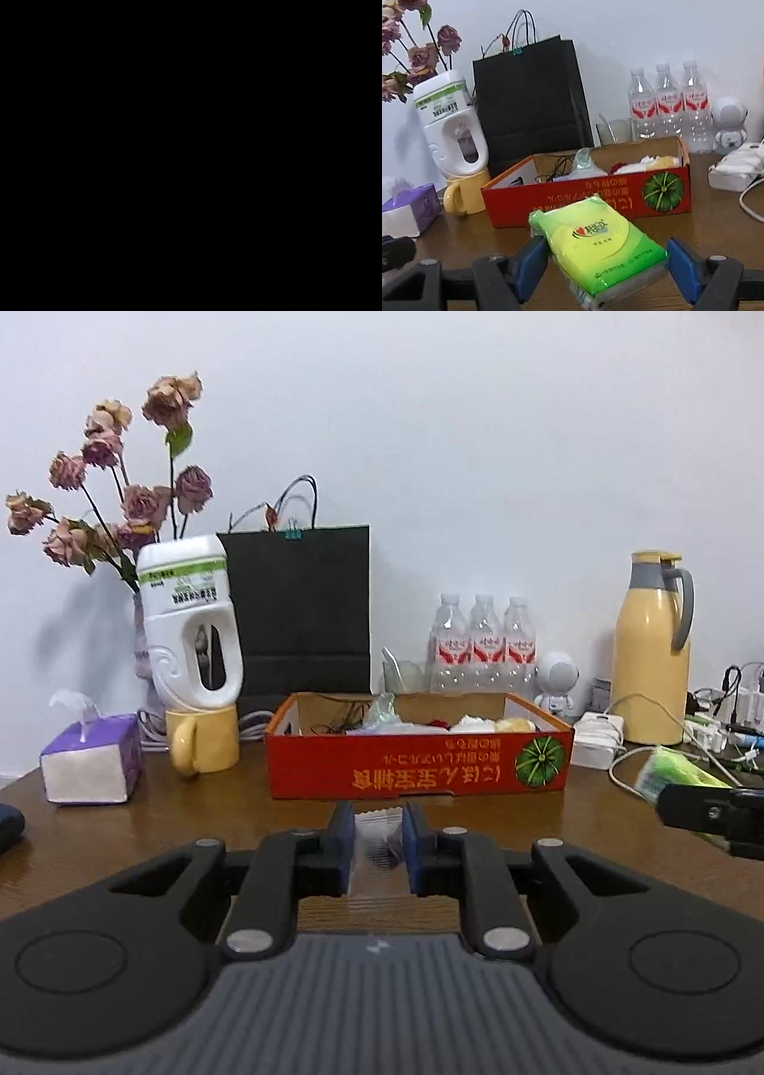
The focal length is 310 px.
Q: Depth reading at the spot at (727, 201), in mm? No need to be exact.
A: 413 millimeters
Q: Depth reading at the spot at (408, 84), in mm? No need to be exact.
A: 761 millimeters
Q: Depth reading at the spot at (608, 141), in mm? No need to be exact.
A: 740 millimeters
